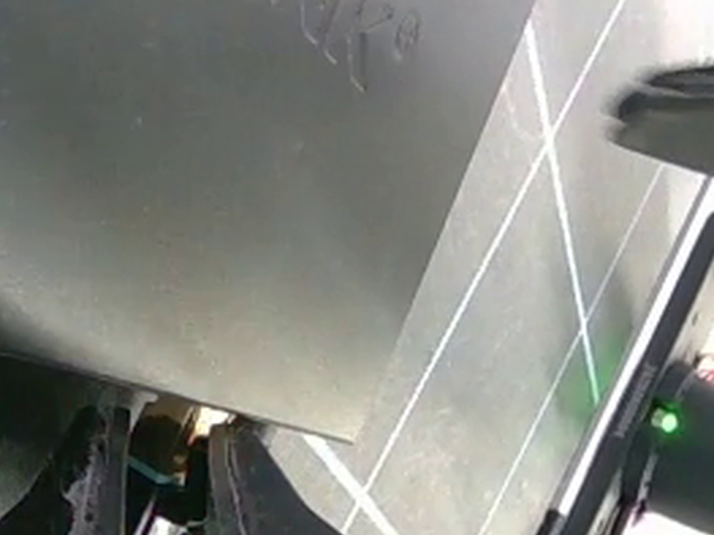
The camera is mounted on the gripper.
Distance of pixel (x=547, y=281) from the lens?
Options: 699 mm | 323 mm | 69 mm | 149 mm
323 mm
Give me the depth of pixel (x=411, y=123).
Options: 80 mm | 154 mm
154 mm
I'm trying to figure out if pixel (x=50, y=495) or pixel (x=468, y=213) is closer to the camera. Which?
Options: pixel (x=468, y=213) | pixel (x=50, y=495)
pixel (x=50, y=495)
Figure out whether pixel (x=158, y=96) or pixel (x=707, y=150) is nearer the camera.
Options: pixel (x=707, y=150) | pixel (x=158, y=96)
pixel (x=158, y=96)
